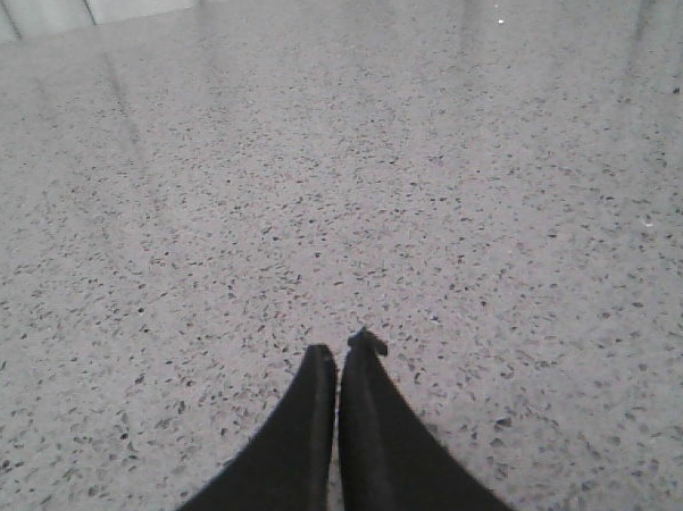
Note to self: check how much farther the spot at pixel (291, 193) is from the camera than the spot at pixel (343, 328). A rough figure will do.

About 7 cm.

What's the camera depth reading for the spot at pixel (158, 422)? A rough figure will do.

About 17 cm.

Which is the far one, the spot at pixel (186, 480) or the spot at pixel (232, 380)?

The spot at pixel (232, 380).

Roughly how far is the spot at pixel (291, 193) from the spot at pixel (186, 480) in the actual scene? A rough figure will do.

About 14 cm.

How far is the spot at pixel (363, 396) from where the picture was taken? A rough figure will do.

About 9 cm.

